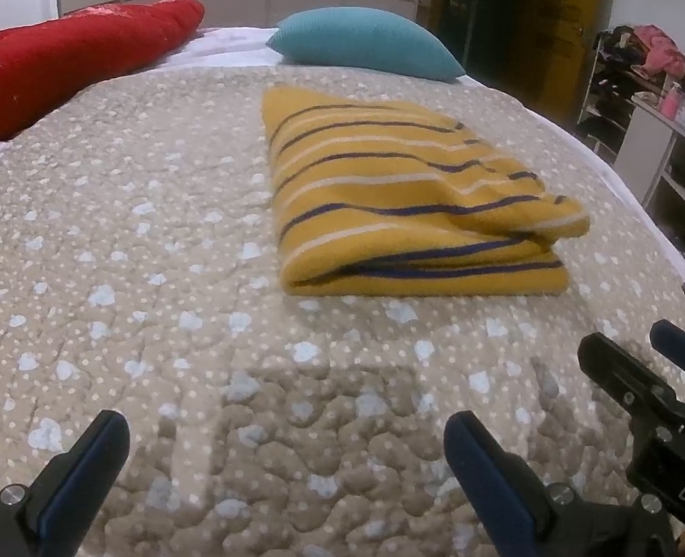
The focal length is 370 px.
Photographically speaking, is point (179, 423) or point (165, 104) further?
point (165, 104)

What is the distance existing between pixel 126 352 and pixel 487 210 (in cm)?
23.9

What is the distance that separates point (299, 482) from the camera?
0.477 feet

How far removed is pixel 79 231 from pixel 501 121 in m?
0.65

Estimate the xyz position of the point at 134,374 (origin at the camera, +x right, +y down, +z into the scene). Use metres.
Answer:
(-0.106, 0.049, 0.167)

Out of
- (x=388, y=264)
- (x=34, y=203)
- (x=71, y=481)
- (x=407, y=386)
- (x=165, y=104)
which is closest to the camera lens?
(x=71, y=481)

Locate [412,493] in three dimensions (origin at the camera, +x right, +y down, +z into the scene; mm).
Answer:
(35, 95, 146)

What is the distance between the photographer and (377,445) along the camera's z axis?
16.0 cm

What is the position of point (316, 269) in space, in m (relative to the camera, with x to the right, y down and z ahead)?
(-0.014, -0.005, 0.202)

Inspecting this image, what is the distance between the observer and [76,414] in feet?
0.46

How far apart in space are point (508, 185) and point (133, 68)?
0.76 meters

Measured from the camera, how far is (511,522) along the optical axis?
68mm

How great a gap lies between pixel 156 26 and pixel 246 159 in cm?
68.5

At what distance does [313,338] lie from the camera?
0.646 feet

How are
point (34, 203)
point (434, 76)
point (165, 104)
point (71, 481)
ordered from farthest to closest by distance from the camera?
point (434, 76)
point (165, 104)
point (34, 203)
point (71, 481)

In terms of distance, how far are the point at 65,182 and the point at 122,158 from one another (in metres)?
0.07

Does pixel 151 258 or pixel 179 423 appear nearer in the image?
pixel 179 423

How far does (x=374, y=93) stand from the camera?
550mm

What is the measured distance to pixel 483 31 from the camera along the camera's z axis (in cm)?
245.5

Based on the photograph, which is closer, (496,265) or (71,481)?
(71,481)

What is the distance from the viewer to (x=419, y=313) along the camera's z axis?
0.723ft

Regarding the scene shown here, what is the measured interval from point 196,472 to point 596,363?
18.8 centimetres

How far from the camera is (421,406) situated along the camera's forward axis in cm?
17.5
